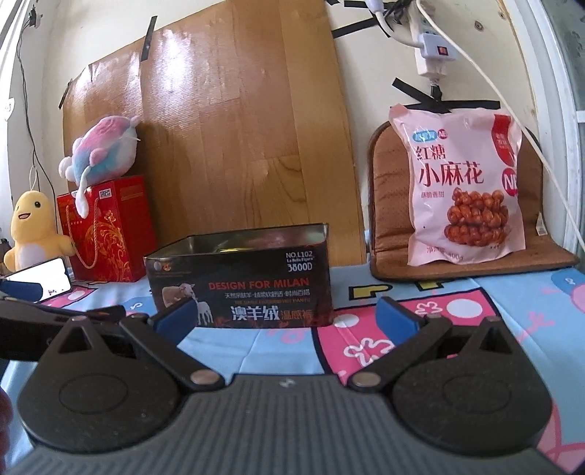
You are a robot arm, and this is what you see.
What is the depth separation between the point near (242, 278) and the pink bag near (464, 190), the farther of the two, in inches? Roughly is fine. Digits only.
2
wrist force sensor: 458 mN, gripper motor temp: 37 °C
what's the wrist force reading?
The wrist force sensor reads 458 mN.
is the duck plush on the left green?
No, it's yellow.
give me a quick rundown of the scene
A black gripper reaches in over a table with a colourful printed cover. There's an open dark box with lettering in the middle, a pink snack bag leaning on a brown padded panel to the right, and plush toys by a red box on the left. A big wooden board stands against the wall behind.
